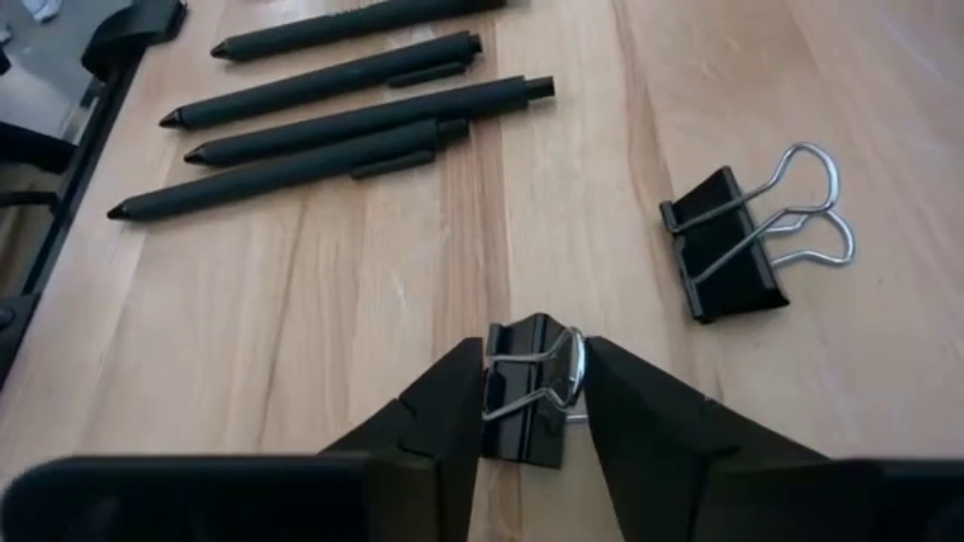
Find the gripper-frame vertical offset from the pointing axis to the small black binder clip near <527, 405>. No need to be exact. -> Down 1 cm.
